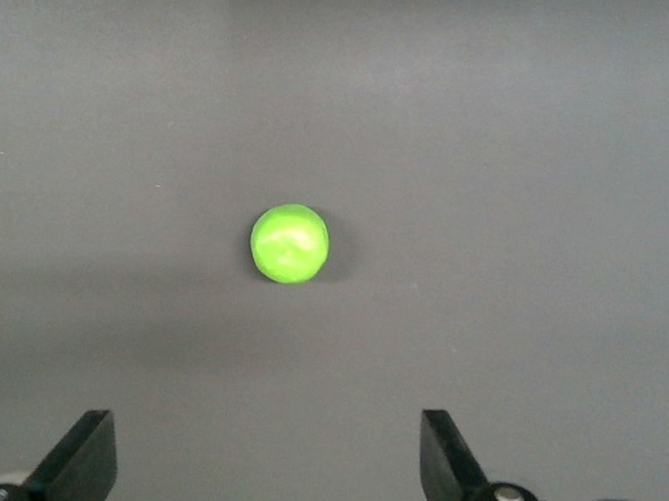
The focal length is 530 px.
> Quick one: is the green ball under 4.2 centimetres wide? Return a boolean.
false
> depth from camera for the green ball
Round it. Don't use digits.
forty-nine centimetres
